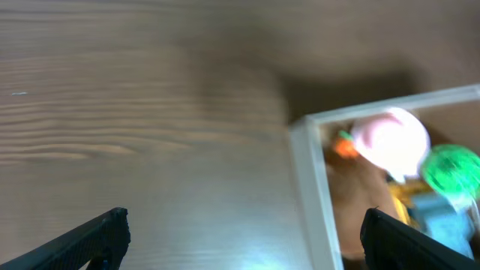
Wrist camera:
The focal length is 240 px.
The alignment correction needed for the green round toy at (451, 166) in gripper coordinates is 8.6 in to the right and 2.6 in down.
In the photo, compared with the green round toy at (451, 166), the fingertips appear lower.
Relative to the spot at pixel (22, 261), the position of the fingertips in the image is higher.
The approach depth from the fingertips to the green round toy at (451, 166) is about 5.6 in.
